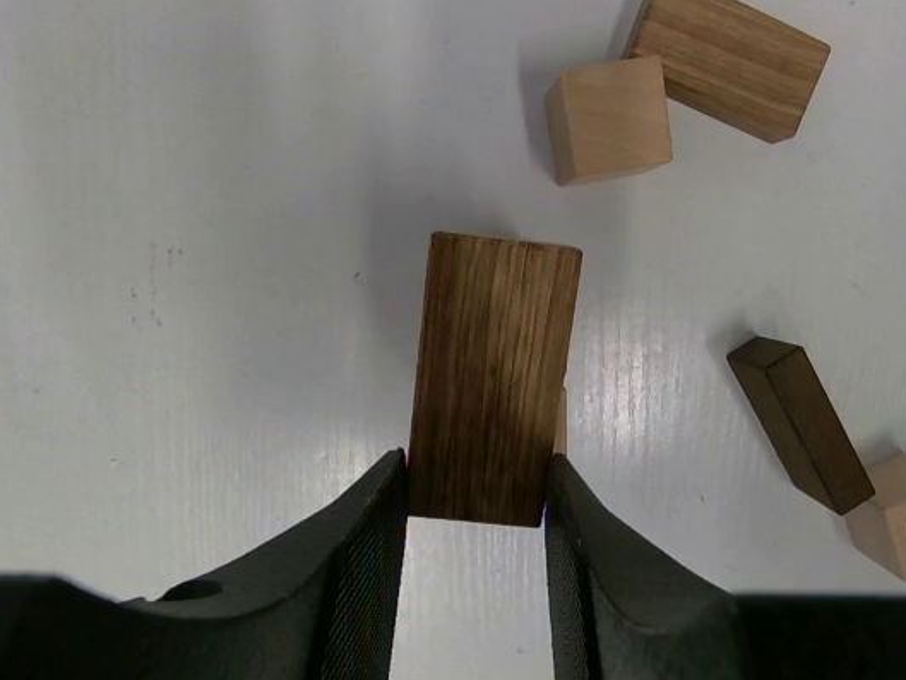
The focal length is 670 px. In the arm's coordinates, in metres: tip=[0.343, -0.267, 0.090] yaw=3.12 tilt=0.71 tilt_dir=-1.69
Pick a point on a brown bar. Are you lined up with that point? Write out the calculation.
Brown bar: at (494, 374)
Where the gripper would land if it went straight down: (476, 465)
Offset right in the picture ≈ 0.004 m
Offset up in the picture ≈ 0.023 m
Picture right, in the arm's axes = (cos(yaw), sin(yaw)) = (cos(3.12), sin(3.12)) = (-1.000, 0.022)
Picture up, in the arm's axes = (-sin(yaw), cos(yaw)) = (-0.022, -1.000)
Move = offset right * picture right + offset up * picture up = 0.004 * (-1.000, 0.022) + 0.023 * (-0.022, -1.000) = (-0.005, -0.023) m
Goal = tip + move = (0.343, -0.267) + (-0.005, -0.023) = (0.338, -0.290) m
Length of the move = sqrt((-0.005)^2 + (-0.023)^2) = 0.024 m
Lined up (within 0.02 m)? 0.024 >= 0.02, so no
